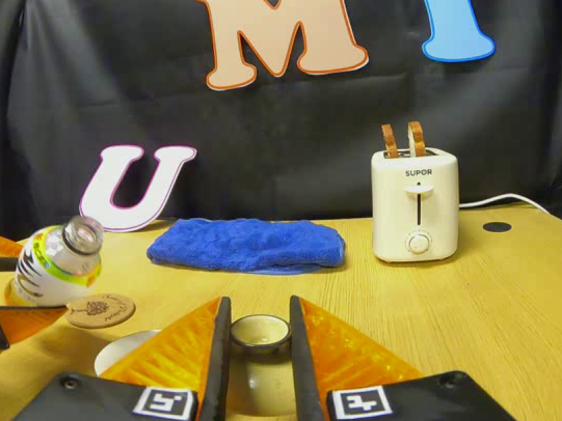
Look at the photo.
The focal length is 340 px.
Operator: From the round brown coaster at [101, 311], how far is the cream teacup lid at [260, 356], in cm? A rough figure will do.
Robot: 34 cm
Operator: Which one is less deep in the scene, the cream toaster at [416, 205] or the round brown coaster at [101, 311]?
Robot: the round brown coaster
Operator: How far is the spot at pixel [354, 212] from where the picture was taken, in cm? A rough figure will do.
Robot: 78 cm
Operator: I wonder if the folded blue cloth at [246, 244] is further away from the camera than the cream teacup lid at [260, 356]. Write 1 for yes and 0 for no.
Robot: 1
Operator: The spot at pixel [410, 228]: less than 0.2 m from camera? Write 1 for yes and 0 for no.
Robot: 0
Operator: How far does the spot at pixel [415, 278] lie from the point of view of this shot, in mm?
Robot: 425 mm
